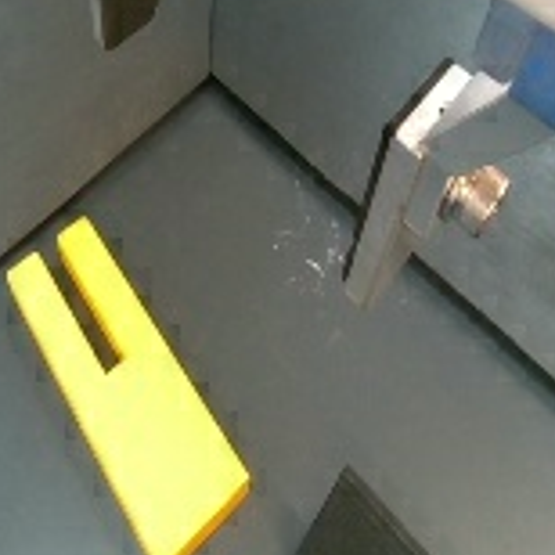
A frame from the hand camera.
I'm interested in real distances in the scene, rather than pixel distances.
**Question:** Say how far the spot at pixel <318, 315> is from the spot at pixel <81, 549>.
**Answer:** Roughly 16 cm.

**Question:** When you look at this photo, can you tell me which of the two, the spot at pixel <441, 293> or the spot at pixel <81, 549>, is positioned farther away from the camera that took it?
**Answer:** The spot at pixel <441, 293> is farther.

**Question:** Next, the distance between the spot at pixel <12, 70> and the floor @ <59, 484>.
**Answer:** Looks like 18 cm.

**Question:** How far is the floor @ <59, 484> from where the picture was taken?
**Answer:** Looks like 27 cm.

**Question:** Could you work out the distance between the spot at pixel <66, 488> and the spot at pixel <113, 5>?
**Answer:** Around 19 cm, point to point.

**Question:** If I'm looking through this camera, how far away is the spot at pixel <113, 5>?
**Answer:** That's 16 cm.

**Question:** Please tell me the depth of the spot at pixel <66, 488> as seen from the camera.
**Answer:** It's 27 cm away.

